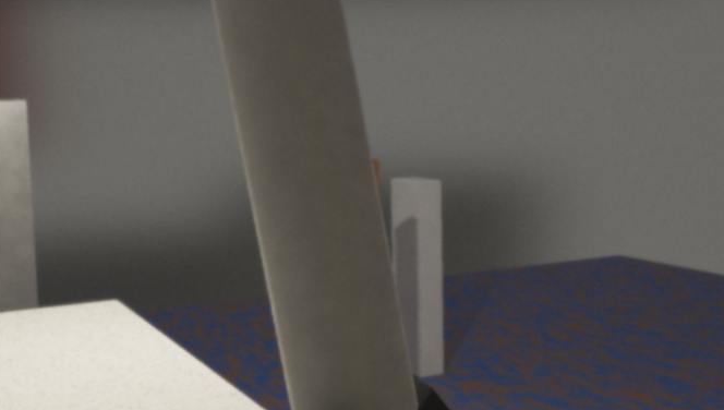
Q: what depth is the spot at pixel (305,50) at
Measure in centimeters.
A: 44.9 cm
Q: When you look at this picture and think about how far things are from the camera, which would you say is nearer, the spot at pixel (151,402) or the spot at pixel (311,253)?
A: the spot at pixel (311,253)
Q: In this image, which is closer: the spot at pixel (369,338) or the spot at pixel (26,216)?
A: the spot at pixel (369,338)
